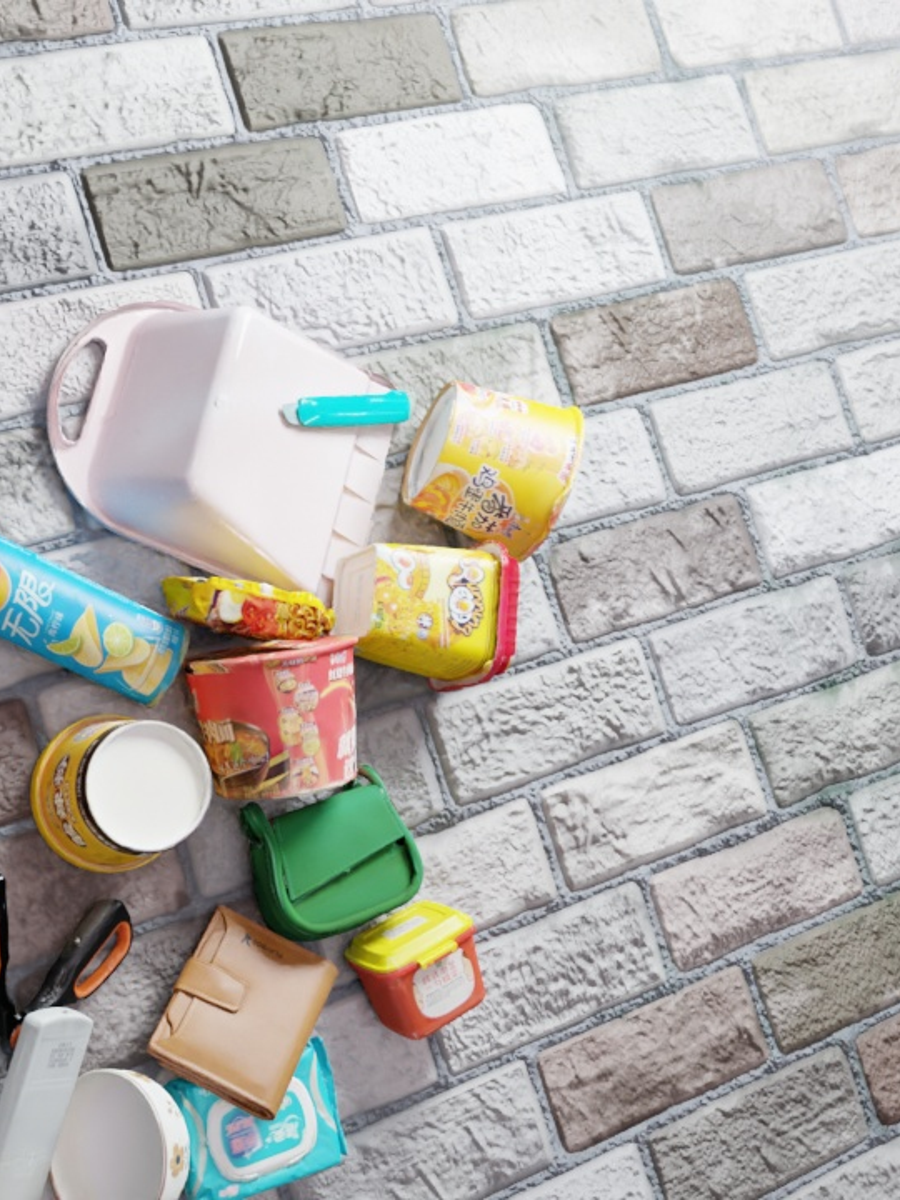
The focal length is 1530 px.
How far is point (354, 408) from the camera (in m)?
1.242
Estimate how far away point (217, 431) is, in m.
1.175
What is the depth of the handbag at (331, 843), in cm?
119.2
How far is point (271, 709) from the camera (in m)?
1.106
